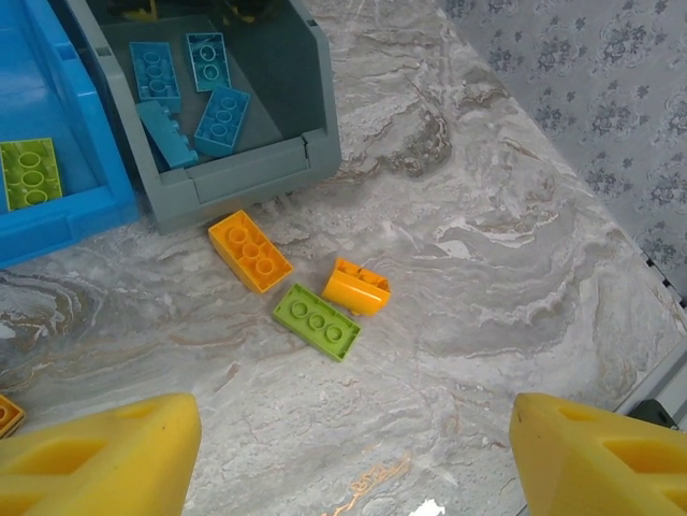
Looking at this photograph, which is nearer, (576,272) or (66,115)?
(66,115)

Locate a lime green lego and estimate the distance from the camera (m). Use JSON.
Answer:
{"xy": [316, 320], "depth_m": 0.324}

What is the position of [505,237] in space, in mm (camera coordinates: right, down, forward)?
(161, -22, 434)

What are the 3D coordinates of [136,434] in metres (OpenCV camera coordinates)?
(-0.036, 0.030, 0.071)

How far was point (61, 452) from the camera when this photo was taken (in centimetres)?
7.1

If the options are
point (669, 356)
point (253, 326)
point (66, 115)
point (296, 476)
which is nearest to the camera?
point (296, 476)

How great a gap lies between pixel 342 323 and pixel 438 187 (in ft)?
0.620

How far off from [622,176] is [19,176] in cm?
64.6

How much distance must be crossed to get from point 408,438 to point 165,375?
18.1cm

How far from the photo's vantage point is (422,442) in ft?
1.042

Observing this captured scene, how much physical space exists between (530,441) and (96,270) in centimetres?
30.6

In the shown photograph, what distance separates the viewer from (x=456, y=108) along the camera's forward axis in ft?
1.635

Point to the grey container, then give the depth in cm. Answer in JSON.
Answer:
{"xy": [247, 177], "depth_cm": 30.8}

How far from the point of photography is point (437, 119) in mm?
479

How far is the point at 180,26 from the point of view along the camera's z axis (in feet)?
1.364

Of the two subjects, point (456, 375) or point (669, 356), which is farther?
point (669, 356)

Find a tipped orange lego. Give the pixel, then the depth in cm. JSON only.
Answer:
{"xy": [356, 286], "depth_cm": 31.8}

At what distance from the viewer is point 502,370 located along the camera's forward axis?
0.366 meters

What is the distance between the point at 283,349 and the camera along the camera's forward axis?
31.5cm

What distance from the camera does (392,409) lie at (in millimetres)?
321
